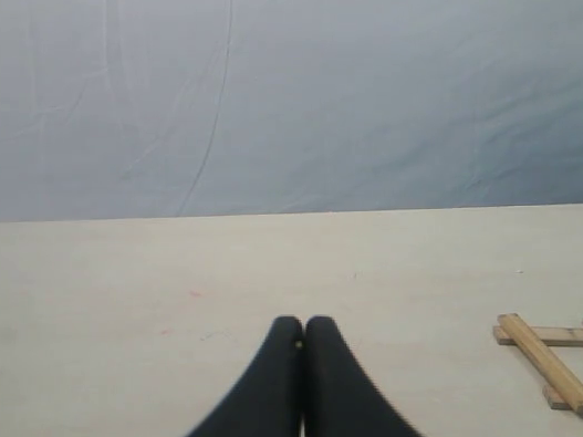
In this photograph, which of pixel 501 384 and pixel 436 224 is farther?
pixel 436 224

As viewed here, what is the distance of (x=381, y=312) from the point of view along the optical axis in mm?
509

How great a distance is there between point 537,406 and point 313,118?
0.509m

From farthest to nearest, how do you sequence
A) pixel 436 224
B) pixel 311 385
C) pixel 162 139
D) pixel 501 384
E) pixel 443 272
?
1. pixel 162 139
2. pixel 436 224
3. pixel 443 272
4. pixel 501 384
5. pixel 311 385

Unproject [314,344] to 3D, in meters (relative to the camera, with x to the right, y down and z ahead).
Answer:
(0.004, 0.023, 0.101)

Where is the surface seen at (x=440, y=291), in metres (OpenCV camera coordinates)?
(0.149, 0.073, 0.544)

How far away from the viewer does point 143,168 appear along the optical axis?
0.786m

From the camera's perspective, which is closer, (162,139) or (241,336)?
(241,336)

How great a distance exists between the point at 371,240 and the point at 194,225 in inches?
8.64

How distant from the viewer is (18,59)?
0.712 metres

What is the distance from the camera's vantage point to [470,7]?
77.0 centimetres

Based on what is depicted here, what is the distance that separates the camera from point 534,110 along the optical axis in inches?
32.91

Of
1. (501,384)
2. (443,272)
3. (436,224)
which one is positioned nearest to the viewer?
(501,384)

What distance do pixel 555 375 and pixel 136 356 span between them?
33.2cm

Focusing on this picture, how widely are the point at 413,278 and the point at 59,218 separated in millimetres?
513

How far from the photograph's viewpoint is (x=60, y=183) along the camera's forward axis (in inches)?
30.34

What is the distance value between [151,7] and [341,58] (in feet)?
0.872

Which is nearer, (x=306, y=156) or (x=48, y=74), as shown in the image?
(x=48, y=74)

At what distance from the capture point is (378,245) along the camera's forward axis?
0.636 m

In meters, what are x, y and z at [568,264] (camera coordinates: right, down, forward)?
(0.302, 0.051, 0.596)

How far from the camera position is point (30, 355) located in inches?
17.76

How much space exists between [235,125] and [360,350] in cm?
43.2

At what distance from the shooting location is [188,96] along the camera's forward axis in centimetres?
76.4
